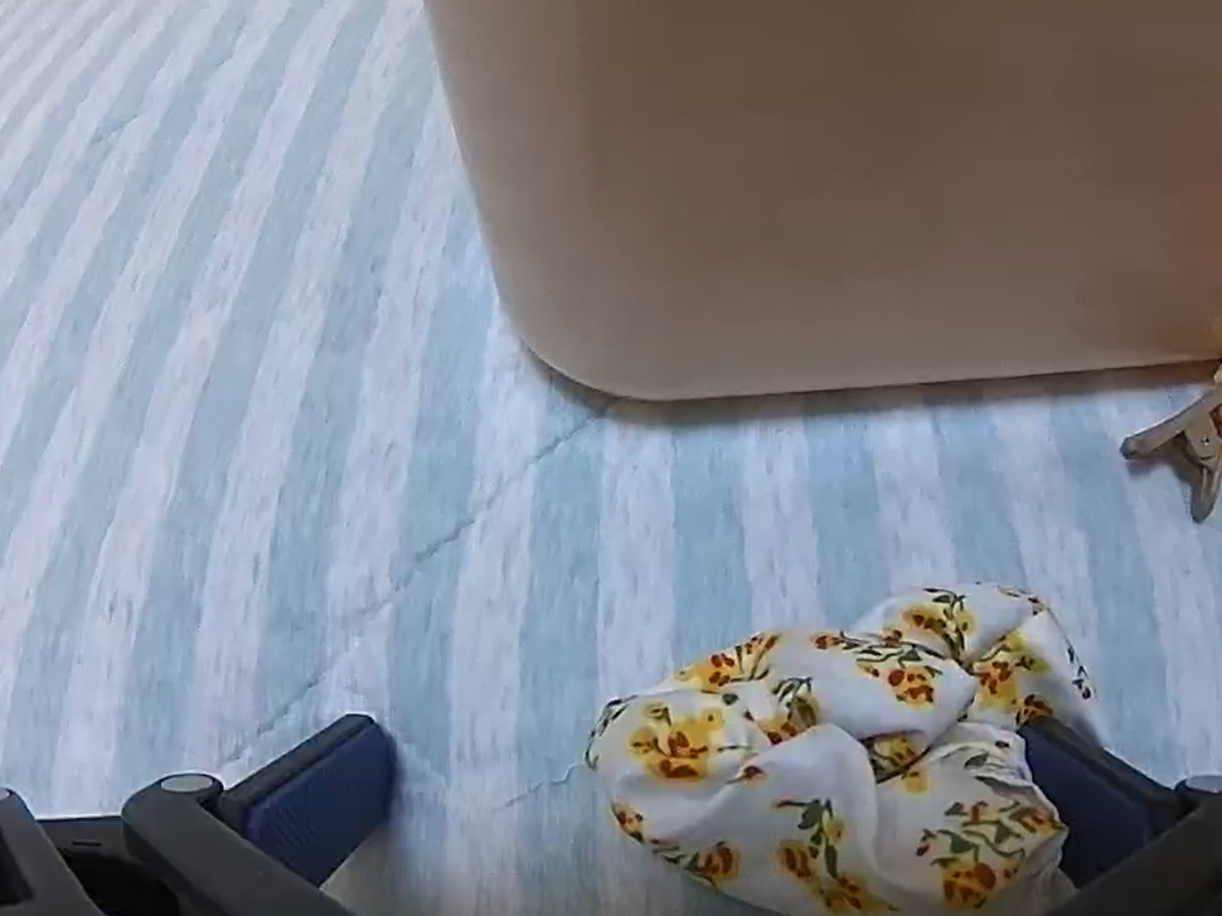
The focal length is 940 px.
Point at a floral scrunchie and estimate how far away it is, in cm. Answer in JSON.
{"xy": [853, 776], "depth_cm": 10.9}
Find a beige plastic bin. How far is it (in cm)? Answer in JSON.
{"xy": [903, 58], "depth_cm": 10.4}
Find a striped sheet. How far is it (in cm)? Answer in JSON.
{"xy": [72, 310], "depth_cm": 18.4}
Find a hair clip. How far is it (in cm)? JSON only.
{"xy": [1218, 411], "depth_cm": 16.0}
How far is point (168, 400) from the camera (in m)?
0.171
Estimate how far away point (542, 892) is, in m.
0.125
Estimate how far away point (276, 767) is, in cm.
10.6
